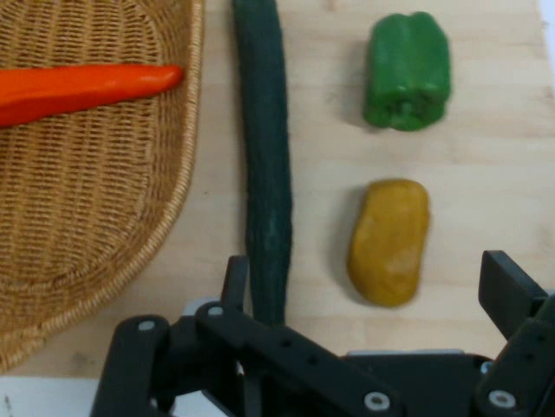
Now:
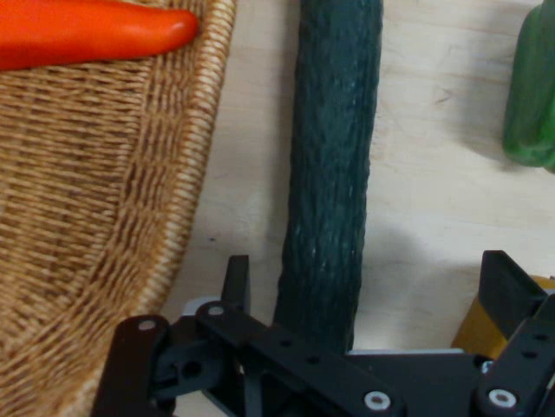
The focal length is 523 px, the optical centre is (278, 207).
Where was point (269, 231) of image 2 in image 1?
[237, 182]
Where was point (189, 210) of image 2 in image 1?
[192, 153]
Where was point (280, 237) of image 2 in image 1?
[244, 184]
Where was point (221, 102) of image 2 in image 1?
[201, 115]
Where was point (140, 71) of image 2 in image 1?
[151, 103]
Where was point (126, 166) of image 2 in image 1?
[150, 155]
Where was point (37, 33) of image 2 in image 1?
[94, 86]
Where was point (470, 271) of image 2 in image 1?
[355, 188]
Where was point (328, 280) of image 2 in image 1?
[272, 195]
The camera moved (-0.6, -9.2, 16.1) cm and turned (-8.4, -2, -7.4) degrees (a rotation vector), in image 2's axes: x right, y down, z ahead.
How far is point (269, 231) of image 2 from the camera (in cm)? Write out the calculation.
Same point in image 1: (237, 182)
Lens distortion: small
With the camera's turn undone = (237, 182) rotated by (8.4, 2, 7.4) degrees = (263, 100)
Shift in y = 100 - 231 = -131 px
Pixels from centre = 100 - 207 = -107 px
Depth = (focal length · move down - pixels from centre · move ahead) / shift = (523 · (-9.2) - (-107) · 16.1) / (-131) = (-4811.6 - (-1722.7)) / (-131) = -3088.9 / (-131) = 23.6 cm
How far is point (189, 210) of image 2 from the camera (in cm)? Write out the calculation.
Same point in image 1: (192, 153)
Lens distortion: small
With the camera's turn undone = (192, 153) rotated by (8.4, 2, 7.4) degrees = (221, 65)
Shift in y = 65 - 210 = -145 px
Pixels from centre = 65 - 207 = -142 px
Depth = (focal length · move down - pixels from centre · move ahead) / shift = (523 · (-9.2) - (-142) · 16.1) / (-145) = (-4811.6 - (-2286.2)) / (-145) = -2525.4 / (-145) = 17.4 cm
